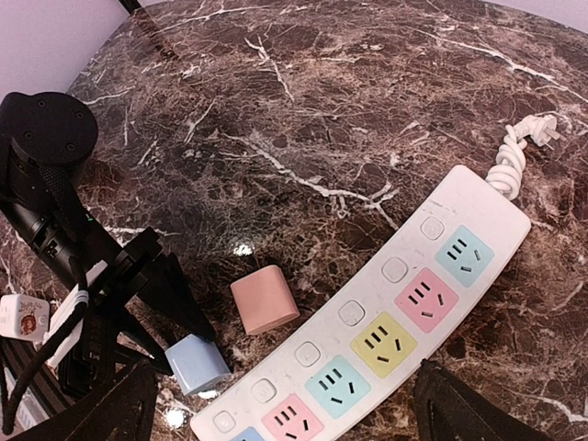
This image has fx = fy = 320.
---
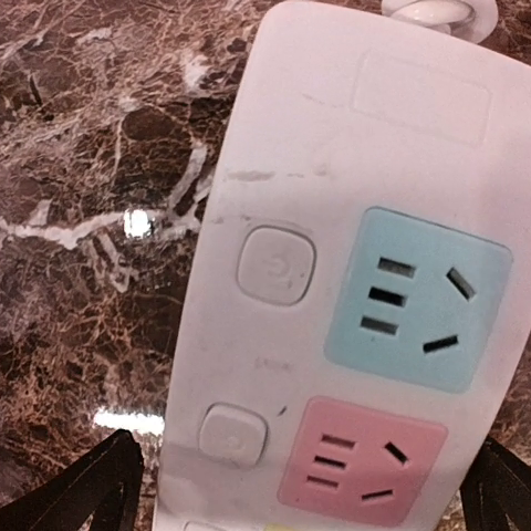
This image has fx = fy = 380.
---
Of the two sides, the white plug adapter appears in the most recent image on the right.
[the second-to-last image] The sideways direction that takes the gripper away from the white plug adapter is right.
